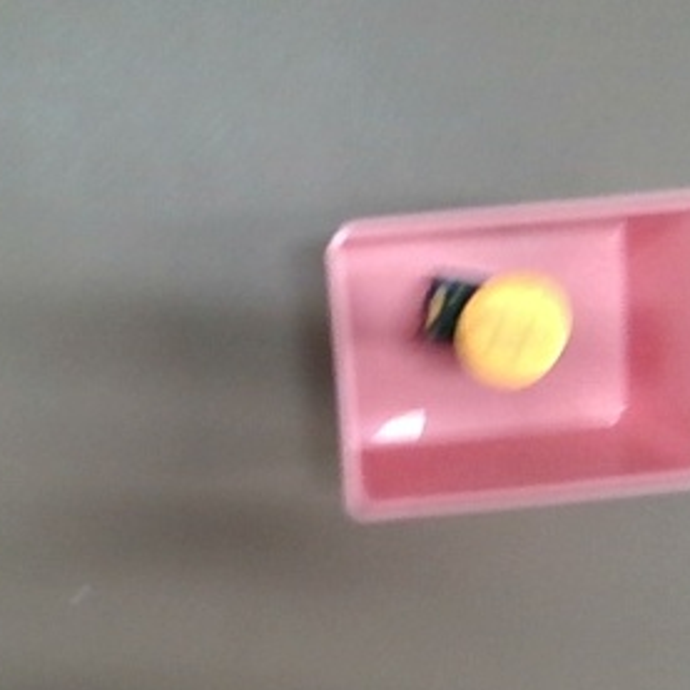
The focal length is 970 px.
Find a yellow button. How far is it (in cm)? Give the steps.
Location: (516, 322)
Edges: (457, 331), (569, 331)
Span in the image = 569 - 457 = 112 px
Real span ≈ 4.0 cm
Distance = focal length · real span / span in the image = 970 · 4.0 / 112 = 34.6 cm
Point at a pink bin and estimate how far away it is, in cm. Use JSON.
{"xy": [621, 419], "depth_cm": 43.0}
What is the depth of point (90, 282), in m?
0.413
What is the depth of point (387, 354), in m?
0.422
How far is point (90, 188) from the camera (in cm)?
40.5
